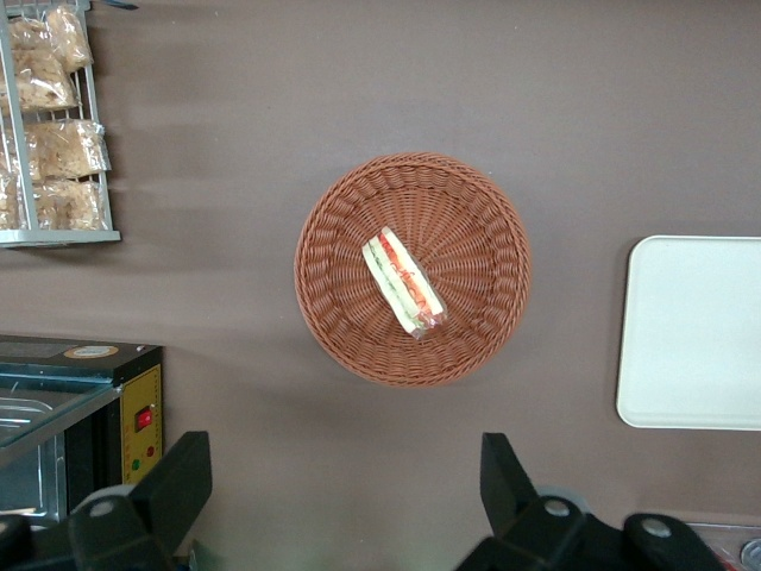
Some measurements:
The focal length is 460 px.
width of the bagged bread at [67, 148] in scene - 8.1 cm
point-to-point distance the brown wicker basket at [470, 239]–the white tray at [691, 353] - 34.5 cm
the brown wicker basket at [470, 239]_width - 29.0 cm
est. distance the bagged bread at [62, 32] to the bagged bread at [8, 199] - 21.6 cm
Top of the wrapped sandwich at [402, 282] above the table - 12.4 cm
